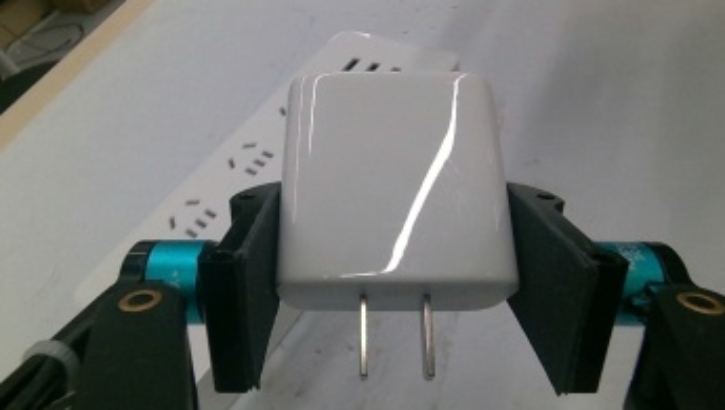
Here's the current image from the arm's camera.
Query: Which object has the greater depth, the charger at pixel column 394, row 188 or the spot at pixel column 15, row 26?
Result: The spot at pixel column 15, row 26.
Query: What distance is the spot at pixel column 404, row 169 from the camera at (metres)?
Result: 0.103 metres.
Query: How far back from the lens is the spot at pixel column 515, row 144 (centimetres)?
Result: 24.4 centimetres.
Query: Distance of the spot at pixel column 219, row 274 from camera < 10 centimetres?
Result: Yep.
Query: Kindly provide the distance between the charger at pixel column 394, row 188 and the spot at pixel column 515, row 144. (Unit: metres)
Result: 0.164 metres.
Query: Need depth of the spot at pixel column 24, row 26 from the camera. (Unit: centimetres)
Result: 221.3 centimetres.
